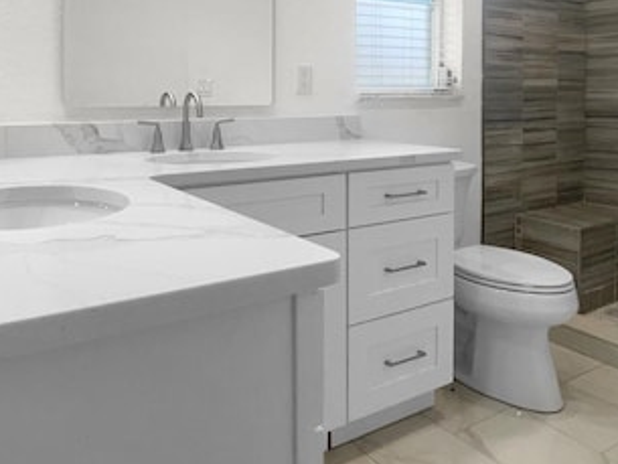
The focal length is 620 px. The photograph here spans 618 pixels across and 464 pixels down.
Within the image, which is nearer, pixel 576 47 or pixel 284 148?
pixel 284 148

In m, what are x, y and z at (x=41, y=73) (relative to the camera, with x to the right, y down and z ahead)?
(-0.81, -0.48, 1.88)

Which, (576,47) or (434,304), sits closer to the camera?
(434,304)

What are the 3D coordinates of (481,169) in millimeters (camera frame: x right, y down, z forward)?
(825, -303, 3001)

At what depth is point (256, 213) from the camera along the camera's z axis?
164 centimetres

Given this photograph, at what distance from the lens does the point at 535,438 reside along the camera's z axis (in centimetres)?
204

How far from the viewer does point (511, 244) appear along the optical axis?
312 centimetres

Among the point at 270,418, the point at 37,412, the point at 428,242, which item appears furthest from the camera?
the point at 428,242

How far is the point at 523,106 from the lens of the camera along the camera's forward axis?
123 inches

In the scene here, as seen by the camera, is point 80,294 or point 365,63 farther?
point 365,63

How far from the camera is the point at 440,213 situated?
81.5 inches

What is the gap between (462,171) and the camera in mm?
2493

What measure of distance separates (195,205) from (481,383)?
164cm

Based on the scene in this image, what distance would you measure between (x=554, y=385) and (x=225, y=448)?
1.85m

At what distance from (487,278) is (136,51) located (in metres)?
1.42

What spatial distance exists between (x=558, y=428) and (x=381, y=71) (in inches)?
60.3

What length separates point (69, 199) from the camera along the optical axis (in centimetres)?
132

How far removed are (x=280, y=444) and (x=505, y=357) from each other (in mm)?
1712

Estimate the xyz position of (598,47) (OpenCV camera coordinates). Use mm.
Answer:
(1548, -989, 3347)

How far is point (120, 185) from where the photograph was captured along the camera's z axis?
4.30ft

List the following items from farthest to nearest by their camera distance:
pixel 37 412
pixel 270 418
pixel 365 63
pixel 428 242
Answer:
pixel 365 63
pixel 428 242
pixel 270 418
pixel 37 412

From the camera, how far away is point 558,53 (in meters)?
3.25

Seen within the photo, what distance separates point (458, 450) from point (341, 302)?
2.05 ft
